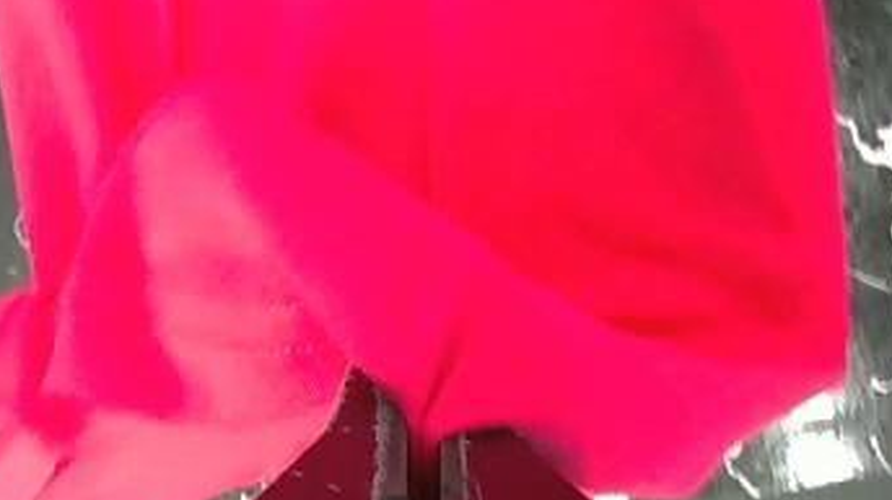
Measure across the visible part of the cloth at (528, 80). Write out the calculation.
Real size: about 22.8 cm
Opposite edges: (1, 80), (831, 80)
Apparent size = 831 - 1 = 830 px
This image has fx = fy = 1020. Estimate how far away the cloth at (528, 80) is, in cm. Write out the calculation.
Distance from the camera = focal length * real size / apparent size = 1020 * 22.8 / 830 = 28.0 cm
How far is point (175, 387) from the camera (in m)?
0.194
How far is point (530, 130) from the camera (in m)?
0.269
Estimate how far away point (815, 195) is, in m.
0.255
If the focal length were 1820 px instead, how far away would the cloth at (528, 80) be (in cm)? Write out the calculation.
Distance from the camera = focal length * real size / apparent size = 1820 * 22.8 / 830 = 50.0 cm
